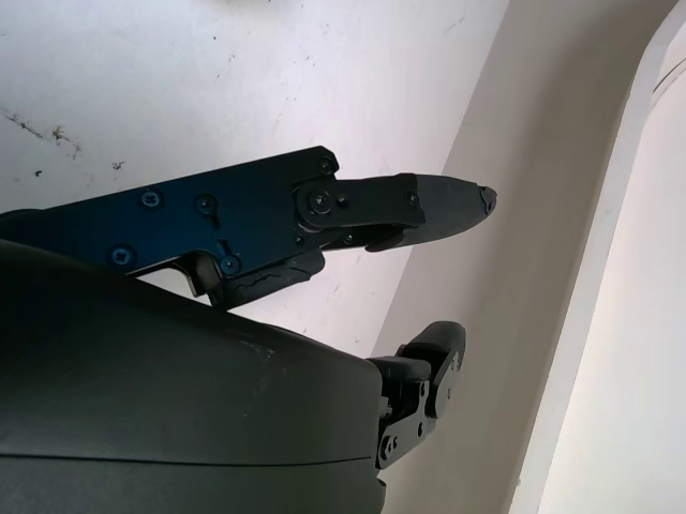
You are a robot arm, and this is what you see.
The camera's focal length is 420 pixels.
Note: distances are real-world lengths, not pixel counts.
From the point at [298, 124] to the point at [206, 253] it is 266 mm.
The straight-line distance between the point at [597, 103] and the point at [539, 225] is 249 mm.
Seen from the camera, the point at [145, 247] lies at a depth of 72 mm.
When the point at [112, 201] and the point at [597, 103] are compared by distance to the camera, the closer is the point at [112, 201].
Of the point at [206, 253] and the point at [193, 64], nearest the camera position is the point at [206, 253].
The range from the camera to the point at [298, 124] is 322 mm.
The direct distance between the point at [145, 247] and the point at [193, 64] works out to 192 mm.
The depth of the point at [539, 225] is 784 mm.
